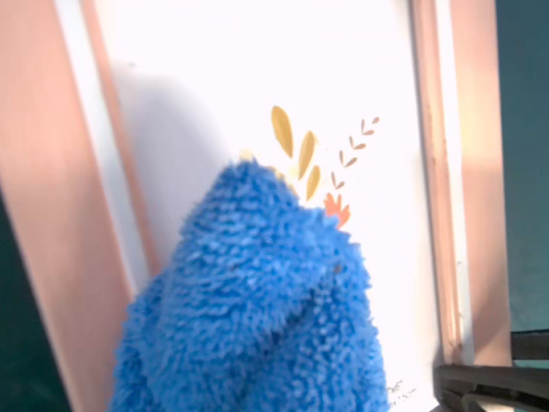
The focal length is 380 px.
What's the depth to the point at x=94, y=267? 88 millimetres.
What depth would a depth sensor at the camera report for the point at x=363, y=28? 122 millimetres.
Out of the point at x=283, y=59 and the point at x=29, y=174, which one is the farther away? The point at x=283, y=59.
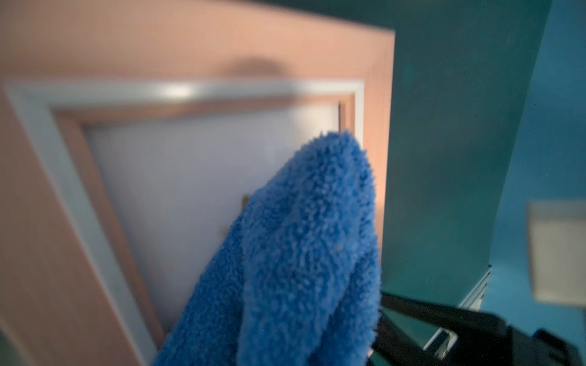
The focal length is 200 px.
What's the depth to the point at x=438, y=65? 152 millimetres.
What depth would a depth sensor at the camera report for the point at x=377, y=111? 121 millimetres.
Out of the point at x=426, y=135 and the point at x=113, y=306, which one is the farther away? The point at x=426, y=135.
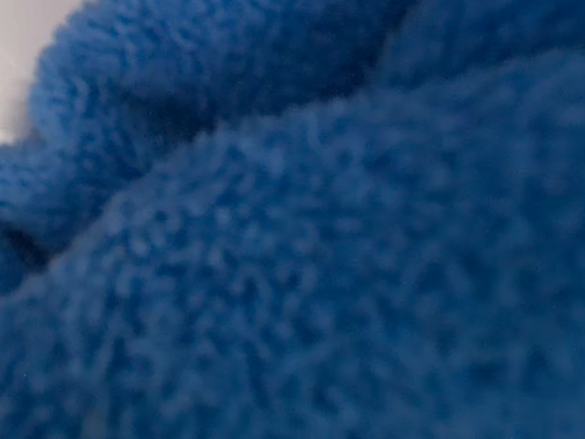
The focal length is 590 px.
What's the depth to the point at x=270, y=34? 71 millimetres.
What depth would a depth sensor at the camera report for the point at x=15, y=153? 71 millimetres.
